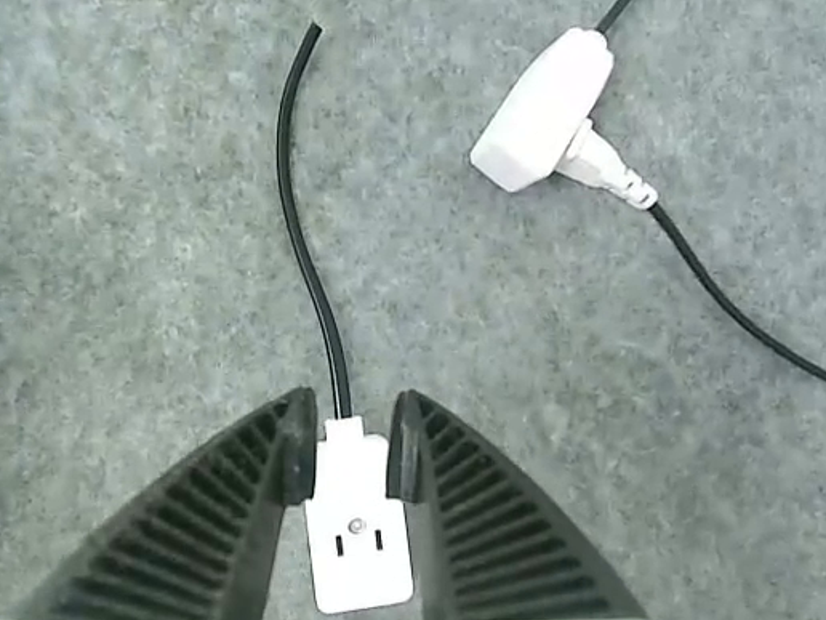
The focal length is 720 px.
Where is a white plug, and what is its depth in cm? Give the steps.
Position in the image: (359, 553)
Opposite edges: (344, 419), (366, 607)
Size in the image = sqrt((366 - 344)**2 + (607 - 419)**2) = 189 px
Physical size ~ 5.6 cm
Depth = focal length * physical size / size in the image = 720 * 5.6 / 189 = 21.3 cm
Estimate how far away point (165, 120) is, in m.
0.232
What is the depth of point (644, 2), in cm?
26.3
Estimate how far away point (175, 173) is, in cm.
23.2
